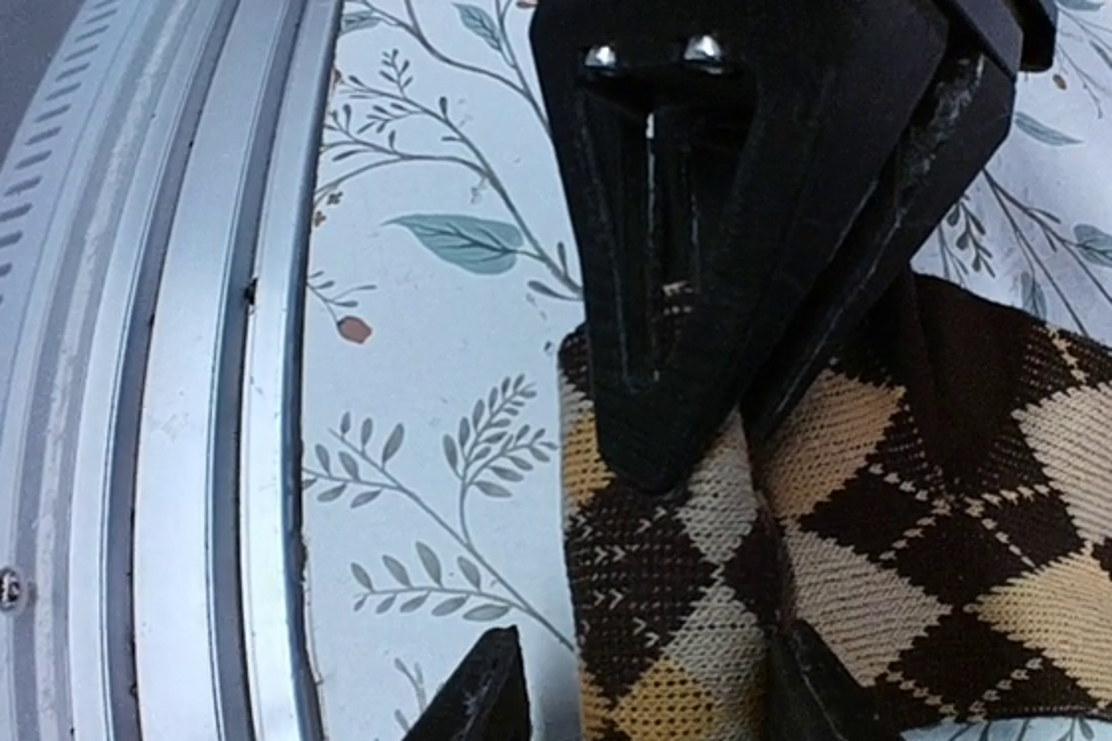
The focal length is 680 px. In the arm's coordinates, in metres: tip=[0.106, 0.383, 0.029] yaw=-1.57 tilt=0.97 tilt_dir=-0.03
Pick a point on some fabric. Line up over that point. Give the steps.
Fabric: at (1019, 531)
Where the gripper would land: (646, 653)
Gap right in the picture ≈ 0.071 m
Gap up in the picture ≈ 0.015 m
Picture right, in the arm's axes = (cos(yaw), sin(yaw)) = (cos(-1.57), sin(-1.57)) = (0.001, -1.000)
Picture up, in the arm's axes = (-sin(yaw), cos(yaw)) = (1.000, 0.001)
Move = gap right * picture right + gap up * picture up = 0.071 * (0.001, -1.000) + 0.015 * (1.000, 0.001) = (0.015, -0.071) m
New position = tip + move = (0.106, 0.383) + (0.015, -0.071) = (0.121, 0.312) m
Length of the move = sqrt(0.015^2 + (-0.071)^2) = 0.073 m
Lined up to begin with (within 0.02 m)? 0.073 >= 0.02, so no
